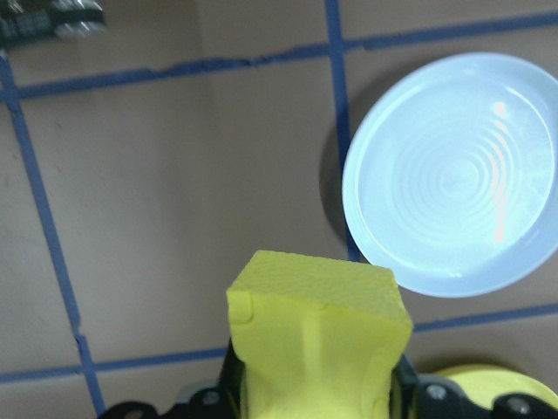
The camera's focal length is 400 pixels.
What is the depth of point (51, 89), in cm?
29.6
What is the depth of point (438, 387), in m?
0.113
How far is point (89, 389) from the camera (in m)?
0.364
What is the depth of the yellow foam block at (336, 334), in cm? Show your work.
Physical size ≈ 5.4 cm
Endpoints: (231, 334), (409, 334)
Apparent size = 409 - 231 = 178 px
Distance from the camera = focal length × physical size / apparent size = 400 × 5.4 / 178 = 12.1 cm
